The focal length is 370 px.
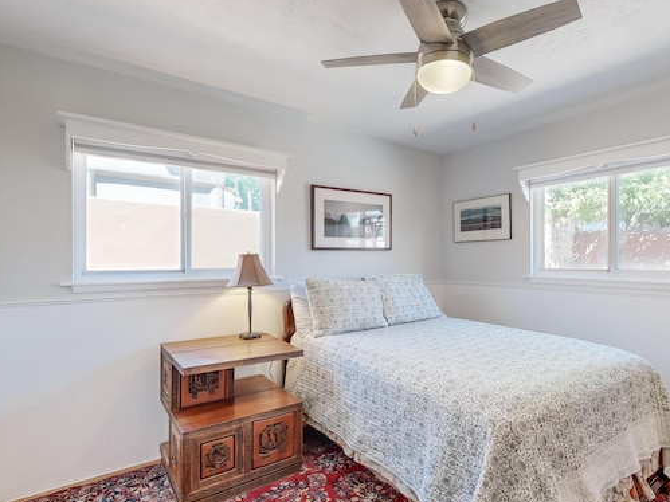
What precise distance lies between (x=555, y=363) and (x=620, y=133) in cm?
189

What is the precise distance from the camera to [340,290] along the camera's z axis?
2729 millimetres

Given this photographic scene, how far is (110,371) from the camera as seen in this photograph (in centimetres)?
229

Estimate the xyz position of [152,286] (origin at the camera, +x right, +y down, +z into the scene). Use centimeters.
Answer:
(-116, 23, 243)

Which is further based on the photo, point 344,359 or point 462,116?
point 462,116

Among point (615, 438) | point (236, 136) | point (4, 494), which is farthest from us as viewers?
point (236, 136)

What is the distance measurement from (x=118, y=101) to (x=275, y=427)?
2187 millimetres

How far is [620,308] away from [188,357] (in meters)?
2.91

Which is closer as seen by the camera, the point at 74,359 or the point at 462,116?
the point at 74,359

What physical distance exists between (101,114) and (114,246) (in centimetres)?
79

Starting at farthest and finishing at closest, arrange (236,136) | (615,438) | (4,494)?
(236,136) → (4,494) → (615,438)

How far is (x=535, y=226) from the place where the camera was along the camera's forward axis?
126 inches

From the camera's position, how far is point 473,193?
371cm

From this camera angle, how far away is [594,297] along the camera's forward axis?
273cm

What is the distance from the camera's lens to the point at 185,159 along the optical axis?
2.56m

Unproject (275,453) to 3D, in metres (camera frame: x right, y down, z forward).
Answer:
(-0.34, 1.18, 2.16)

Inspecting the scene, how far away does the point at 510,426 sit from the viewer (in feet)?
4.28

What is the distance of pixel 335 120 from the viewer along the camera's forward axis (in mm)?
3119

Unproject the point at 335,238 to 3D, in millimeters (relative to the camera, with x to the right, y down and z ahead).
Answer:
(7, -111, 3260)

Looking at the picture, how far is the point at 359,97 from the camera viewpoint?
2674 millimetres

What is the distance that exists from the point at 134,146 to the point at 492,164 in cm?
298

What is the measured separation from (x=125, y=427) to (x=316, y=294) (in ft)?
4.69

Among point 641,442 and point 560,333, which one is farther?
point 560,333
